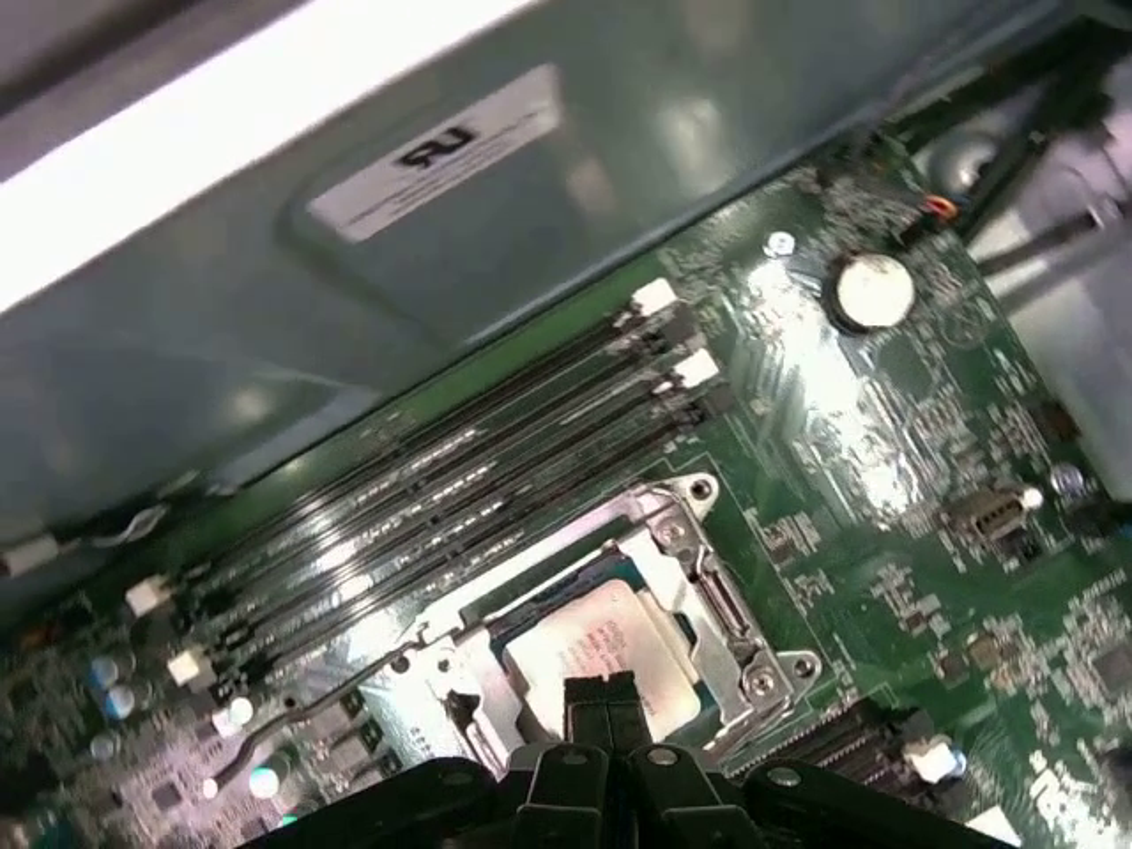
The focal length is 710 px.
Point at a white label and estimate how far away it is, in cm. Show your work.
Pixel: (520, 114)
Edge pixels: (329, 225), (556, 91)
Size in the image = sqrt((556 - 329)^2 + (225 - 91)^2) = 264 px
Real size ≈ 3.0 cm
Distance from the camera = focal length * real size / size in the image = 710 * 3.0 / 264 = 8.1 cm
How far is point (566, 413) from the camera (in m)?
0.19
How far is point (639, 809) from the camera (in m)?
0.10
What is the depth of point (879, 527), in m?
0.19
